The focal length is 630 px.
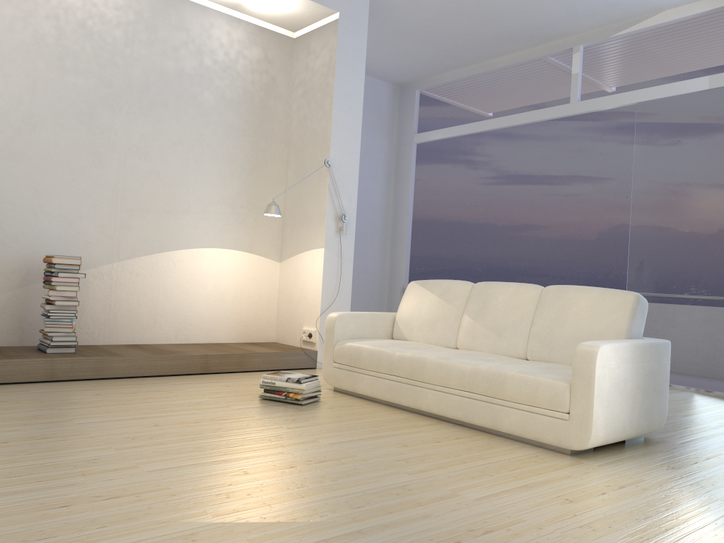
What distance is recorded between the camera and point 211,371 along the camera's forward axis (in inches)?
195

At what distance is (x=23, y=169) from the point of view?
4.69 m

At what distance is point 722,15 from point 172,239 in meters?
5.46

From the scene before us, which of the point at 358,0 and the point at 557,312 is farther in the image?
the point at 358,0

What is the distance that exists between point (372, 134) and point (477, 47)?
1.90m

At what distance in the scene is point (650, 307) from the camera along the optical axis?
598cm

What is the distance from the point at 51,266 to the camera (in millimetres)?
4493

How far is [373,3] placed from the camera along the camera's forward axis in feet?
20.5

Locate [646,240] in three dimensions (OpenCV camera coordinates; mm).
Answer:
(2748, -304, 6055)

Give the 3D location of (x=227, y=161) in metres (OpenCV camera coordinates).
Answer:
(-1.24, -1.01, 5.78)

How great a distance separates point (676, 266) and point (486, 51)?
327 cm

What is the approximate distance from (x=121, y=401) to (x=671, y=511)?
2.92 m

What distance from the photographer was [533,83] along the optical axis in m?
8.05

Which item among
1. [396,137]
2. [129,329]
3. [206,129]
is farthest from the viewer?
[396,137]

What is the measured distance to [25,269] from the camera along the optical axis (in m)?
4.72

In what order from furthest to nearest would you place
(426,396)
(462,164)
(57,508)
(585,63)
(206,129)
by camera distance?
(462,164) > (585,63) > (206,129) > (426,396) > (57,508)

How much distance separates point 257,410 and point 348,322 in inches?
44.7

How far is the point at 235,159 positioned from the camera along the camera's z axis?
584 centimetres

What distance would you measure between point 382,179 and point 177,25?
3.82 meters

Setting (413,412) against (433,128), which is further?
(433,128)

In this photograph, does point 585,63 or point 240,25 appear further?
point 585,63

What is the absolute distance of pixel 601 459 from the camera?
306cm

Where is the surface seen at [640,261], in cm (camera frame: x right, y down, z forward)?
(271, -10, 608)
